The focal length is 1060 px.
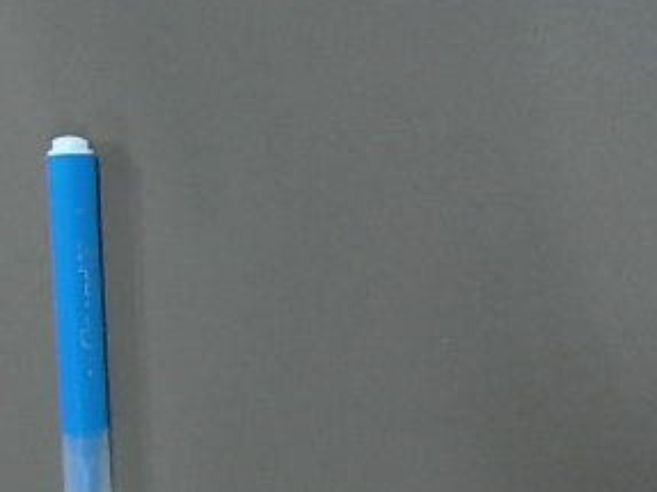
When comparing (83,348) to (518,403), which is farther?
(83,348)

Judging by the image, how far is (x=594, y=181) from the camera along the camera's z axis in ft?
1.059

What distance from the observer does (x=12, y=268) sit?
0.378 m

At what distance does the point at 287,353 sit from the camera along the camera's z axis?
1.156ft

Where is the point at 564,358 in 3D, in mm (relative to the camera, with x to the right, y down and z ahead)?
(74, 35, 327)

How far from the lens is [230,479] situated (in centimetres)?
35.9

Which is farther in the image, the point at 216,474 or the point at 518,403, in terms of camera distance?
the point at 216,474

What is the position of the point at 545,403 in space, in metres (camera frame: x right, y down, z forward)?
(0.068, 0.050, 0.329)

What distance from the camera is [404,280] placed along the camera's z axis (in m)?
0.341

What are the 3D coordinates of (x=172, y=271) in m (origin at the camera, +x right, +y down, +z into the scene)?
(-0.052, 0.008, 0.362)

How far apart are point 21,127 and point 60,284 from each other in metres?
0.059

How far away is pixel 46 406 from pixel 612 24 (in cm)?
22.9

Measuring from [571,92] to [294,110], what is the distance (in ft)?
0.297

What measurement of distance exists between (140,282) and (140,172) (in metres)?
0.037

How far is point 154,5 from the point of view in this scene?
1.187 ft

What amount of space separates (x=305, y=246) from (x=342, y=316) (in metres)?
0.026

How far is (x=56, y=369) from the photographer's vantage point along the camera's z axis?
1.230 ft

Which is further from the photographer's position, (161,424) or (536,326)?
(161,424)

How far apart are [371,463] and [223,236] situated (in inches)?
3.52

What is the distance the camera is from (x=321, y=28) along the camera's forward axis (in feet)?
1.135

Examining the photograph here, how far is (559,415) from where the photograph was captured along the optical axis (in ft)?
1.076
